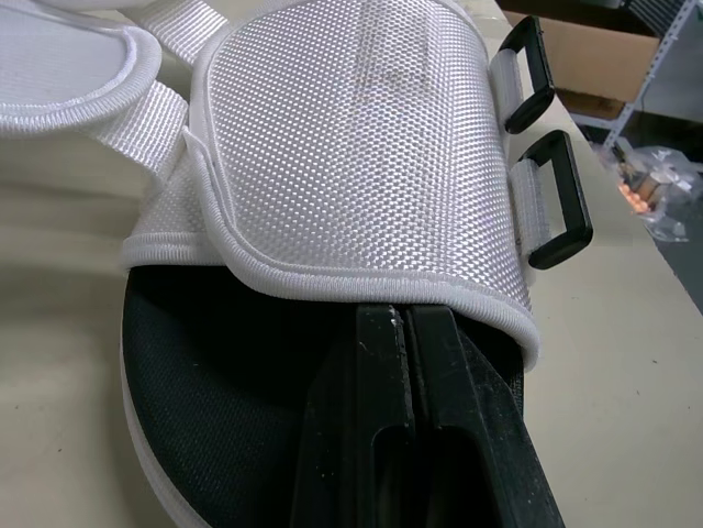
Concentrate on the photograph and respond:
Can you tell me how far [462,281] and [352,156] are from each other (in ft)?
0.120

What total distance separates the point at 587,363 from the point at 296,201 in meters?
0.095

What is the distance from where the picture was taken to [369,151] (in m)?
0.096

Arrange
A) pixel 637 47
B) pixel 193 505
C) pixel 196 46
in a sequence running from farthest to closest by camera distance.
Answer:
pixel 637 47, pixel 196 46, pixel 193 505

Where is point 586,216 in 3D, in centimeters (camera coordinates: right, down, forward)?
(5.1, -1.1, 9.4)

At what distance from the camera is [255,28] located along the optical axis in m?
0.120

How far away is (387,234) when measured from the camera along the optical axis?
0.085 meters

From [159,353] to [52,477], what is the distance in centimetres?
3.3

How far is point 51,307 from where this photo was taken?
12.0cm

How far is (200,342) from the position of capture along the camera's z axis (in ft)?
0.333

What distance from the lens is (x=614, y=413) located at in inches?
4.48

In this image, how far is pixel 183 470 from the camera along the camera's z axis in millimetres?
85

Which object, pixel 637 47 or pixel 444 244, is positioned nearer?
pixel 444 244

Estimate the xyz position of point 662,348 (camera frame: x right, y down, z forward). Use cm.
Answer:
(9.4, 2.5, 13.0)

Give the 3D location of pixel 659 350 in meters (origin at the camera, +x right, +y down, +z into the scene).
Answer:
(0.093, 0.025, 0.130)

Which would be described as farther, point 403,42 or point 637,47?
point 637,47

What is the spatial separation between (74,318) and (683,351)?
177 mm

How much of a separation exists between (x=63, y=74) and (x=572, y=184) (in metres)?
0.125

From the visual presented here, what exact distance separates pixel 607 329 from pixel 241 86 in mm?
128

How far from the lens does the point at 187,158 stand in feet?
0.376

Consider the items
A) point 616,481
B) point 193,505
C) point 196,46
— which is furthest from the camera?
point 196,46

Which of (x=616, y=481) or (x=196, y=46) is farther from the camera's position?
(x=196, y=46)

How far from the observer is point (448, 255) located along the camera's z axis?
0.275 feet
